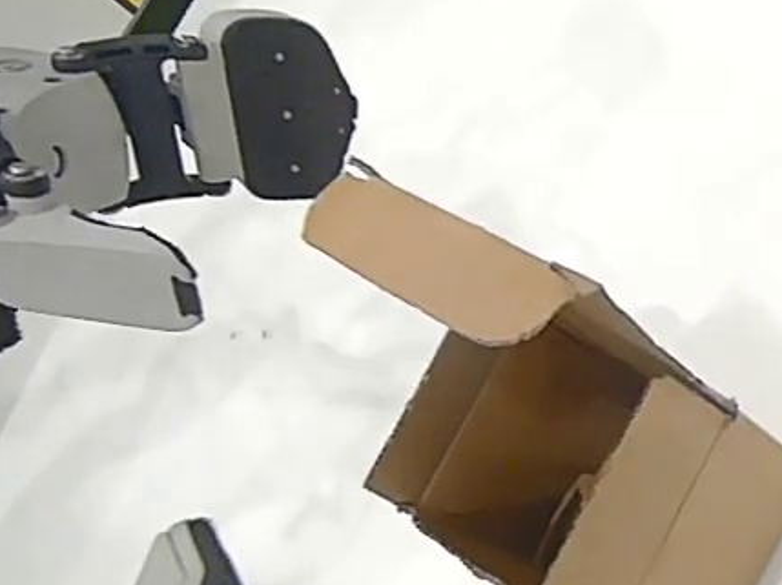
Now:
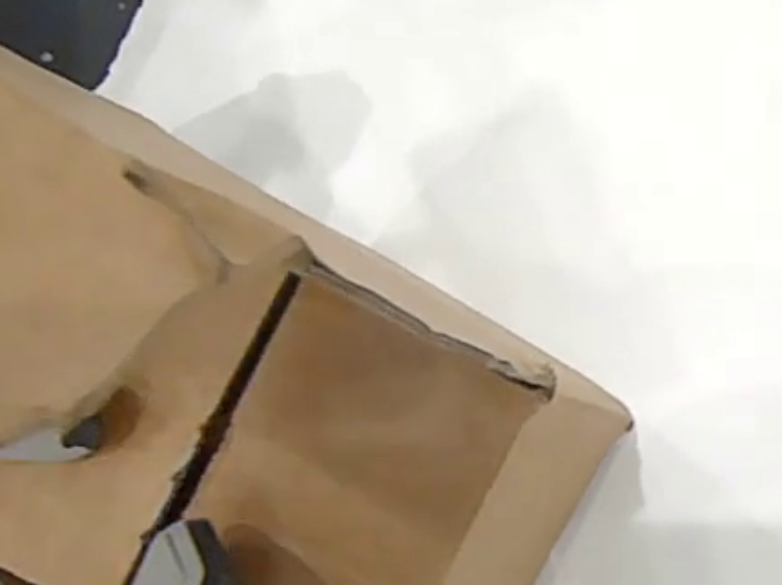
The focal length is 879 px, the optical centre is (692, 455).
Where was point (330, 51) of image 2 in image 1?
[626, 268]
